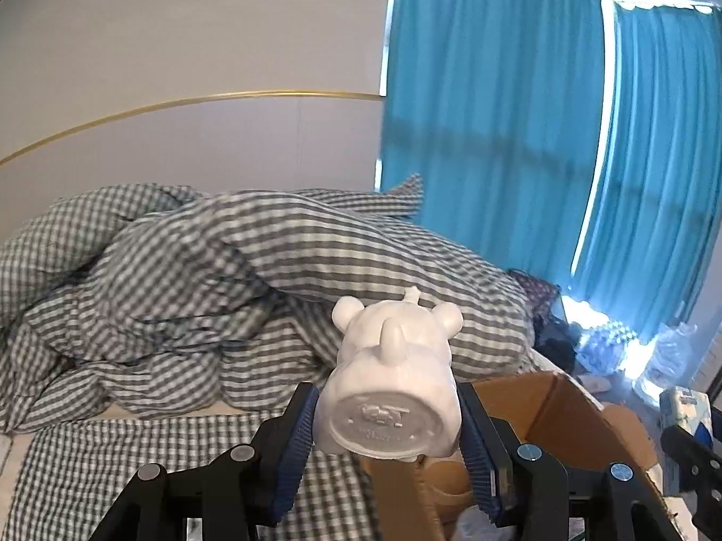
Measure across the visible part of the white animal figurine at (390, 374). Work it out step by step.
Real size ≈ 5.4 cm
Opposite edges: (384, 458), (397, 301)
Apparent size = √((397 − 384)² + (458 − 301)²) = 158 px
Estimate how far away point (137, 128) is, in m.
0.85
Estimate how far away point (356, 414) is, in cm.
9.1
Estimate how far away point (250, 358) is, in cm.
50.0
